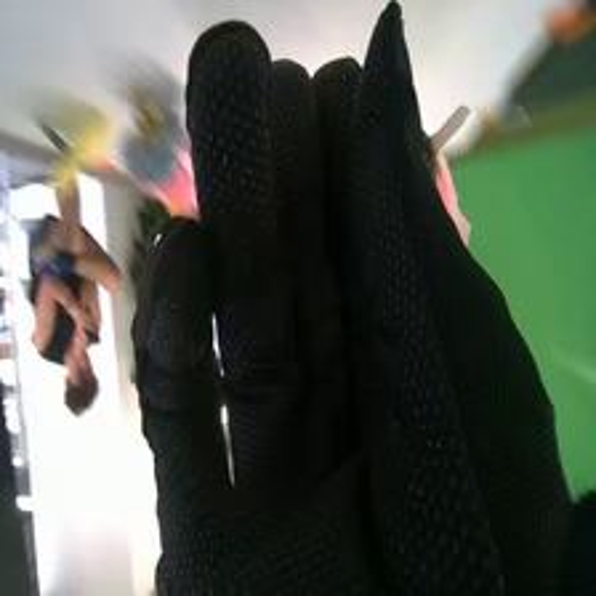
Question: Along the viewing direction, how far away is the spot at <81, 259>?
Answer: 7 feet

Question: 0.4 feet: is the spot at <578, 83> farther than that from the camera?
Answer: yes

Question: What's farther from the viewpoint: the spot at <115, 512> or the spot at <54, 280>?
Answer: the spot at <115, 512>

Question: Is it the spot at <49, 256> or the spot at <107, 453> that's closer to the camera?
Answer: the spot at <49, 256>

